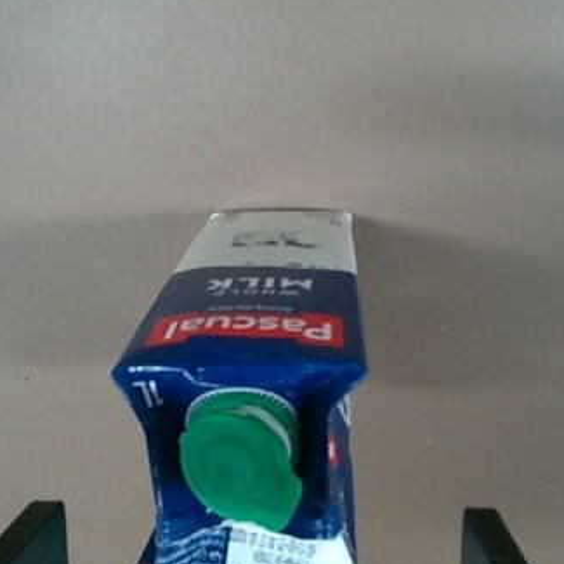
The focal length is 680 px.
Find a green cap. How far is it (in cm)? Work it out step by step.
Pixel: (238, 446)
Endpoints: (240, 389), (240, 519)
Span in the image = 519 - 389 = 130 px
Physical span ≈ 3.3 cm
Depth = focal length × physical span / span in the image = 680 × 3.3 / 130 = 17.3 cm
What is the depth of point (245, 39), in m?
0.33
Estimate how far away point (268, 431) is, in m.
0.17
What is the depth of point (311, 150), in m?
0.35
